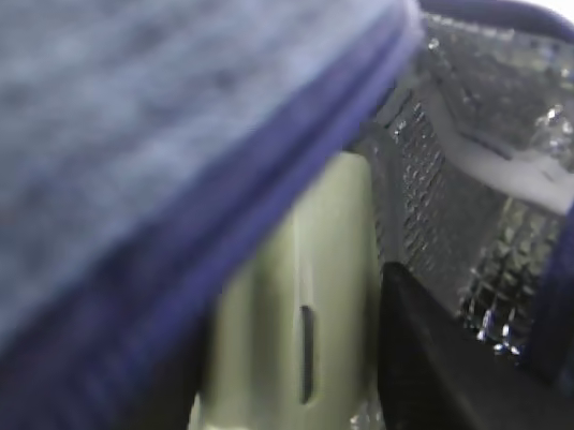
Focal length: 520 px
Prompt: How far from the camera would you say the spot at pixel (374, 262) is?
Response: 109 millimeters.

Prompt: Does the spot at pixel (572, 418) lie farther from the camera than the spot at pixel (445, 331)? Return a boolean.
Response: False

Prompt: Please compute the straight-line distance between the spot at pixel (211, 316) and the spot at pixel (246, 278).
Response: 11 millimeters.

